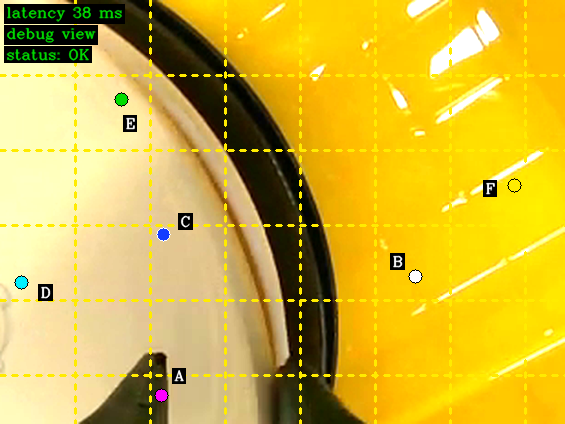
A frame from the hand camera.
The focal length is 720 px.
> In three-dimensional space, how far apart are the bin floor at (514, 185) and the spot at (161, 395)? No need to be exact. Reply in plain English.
About 140 millimetres apart.
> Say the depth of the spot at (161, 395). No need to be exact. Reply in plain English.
Approximately 122 millimetres.
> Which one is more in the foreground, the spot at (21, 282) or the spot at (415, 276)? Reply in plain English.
The spot at (21, 282) is nearer.
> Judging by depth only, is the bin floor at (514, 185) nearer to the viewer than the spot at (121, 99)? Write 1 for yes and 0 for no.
0
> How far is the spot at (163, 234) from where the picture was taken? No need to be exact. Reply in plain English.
It's roughly 138 millimetres from the lens.
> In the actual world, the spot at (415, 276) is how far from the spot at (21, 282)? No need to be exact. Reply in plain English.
They're about 125 millimetres apart.
